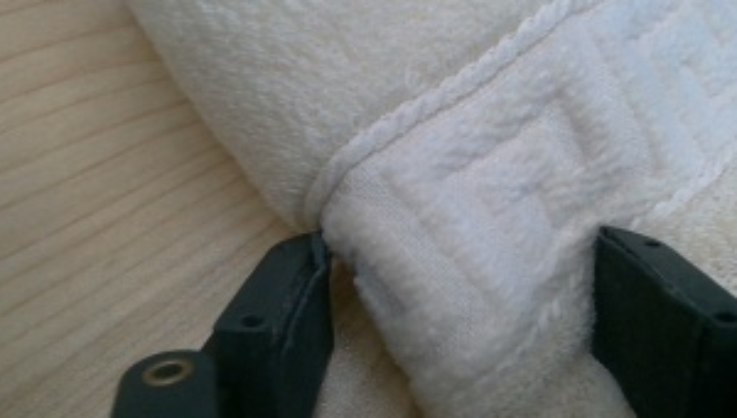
- Does the camera see the spot at 158,165 from a shorter distance than the spot at 526,306? (Y/N)
= N
- Does the camera see the patterned towel hem at pixel 526,104 from a shorter distance than the spot at 291,387? (Y/N)
= N
- What's the distance to the spot at 352,298 from the camera position? Answer in inches. No need to be exact. Digits only.
= 4
- Range to the spot at 593,335? Answer in inches. No need to be exact. Digits only.
= 4
